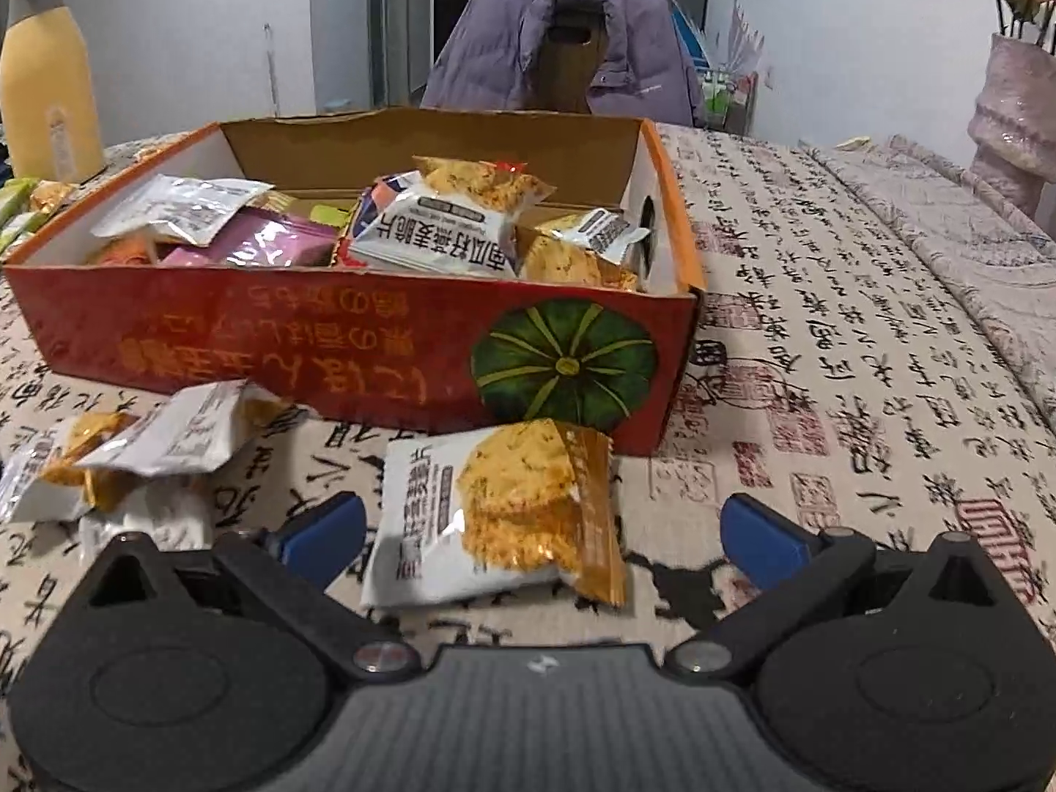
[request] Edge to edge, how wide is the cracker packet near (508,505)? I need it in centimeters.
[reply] 7.4 cm
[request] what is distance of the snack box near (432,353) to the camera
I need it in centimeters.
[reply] 17.3 cm
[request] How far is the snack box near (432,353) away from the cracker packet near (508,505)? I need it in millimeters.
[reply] 55 mm
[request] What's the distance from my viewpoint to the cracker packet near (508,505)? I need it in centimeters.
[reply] 15.2 cm
